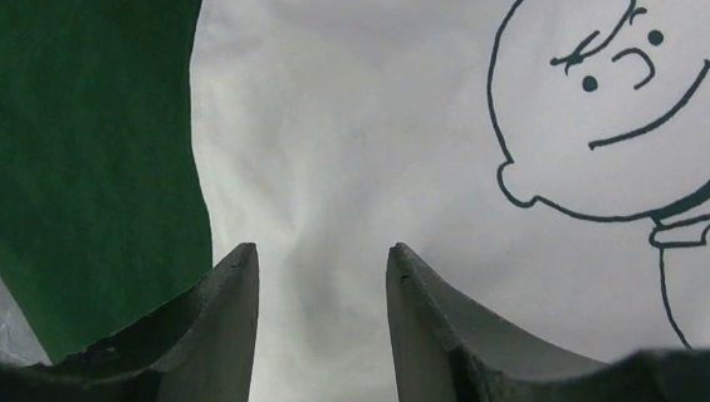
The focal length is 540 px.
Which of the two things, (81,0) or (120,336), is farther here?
(81,0)

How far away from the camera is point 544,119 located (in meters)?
0.186

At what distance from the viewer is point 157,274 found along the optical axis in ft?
0.610

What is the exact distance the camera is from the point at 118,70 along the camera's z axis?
187mm

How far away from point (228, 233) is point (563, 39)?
131 millimetres

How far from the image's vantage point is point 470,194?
18.4cm

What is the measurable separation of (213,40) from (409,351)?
0.428 feet

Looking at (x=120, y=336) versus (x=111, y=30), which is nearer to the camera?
(x=120, y=336)

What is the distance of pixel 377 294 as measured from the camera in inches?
6.99

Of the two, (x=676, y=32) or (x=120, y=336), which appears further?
(x=676, y=32)

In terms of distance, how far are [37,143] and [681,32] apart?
0.226 metres

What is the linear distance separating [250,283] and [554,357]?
0.233 ft

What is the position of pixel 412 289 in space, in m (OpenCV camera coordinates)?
(0.011, 0.017, 0.108)

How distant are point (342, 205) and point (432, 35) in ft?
0.214

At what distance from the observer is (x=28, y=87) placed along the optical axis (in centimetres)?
18.9

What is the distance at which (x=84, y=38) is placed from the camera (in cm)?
18.8

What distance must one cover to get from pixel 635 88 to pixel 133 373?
7.16 inches

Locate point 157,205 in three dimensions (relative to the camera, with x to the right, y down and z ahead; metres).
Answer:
(-0.069, 0.002, 0.186)

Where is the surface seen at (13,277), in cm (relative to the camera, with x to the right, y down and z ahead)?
(-12.2, 2.7, 18.7)

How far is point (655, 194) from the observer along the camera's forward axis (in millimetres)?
185

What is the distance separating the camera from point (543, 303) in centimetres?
18.3
